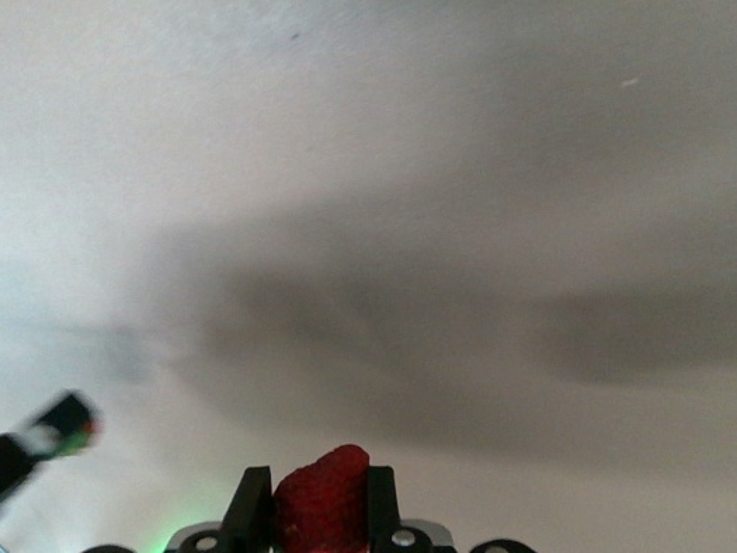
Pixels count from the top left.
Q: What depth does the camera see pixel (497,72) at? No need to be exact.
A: Close to 15 cm.
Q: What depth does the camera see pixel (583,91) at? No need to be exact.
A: Close to 15 cm.
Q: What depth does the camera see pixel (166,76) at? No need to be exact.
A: Close to 21 cm.
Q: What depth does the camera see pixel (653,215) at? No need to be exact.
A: Close to 16 cm.
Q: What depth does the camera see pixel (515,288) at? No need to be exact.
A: Close to 19 cm.
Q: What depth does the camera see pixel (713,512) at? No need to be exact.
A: Close to 21 cm.
